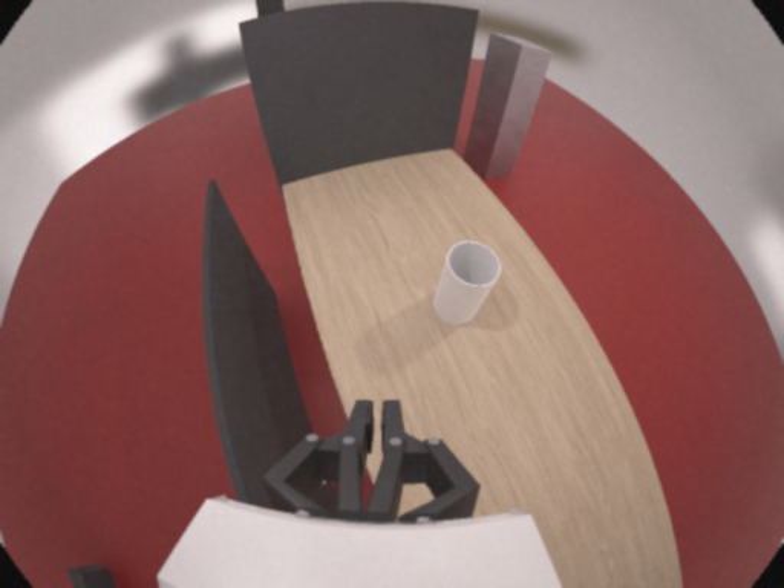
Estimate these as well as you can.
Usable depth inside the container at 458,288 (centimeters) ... 15.8
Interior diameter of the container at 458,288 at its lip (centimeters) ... 9.7
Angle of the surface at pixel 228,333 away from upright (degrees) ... 0
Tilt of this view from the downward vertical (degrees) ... 30
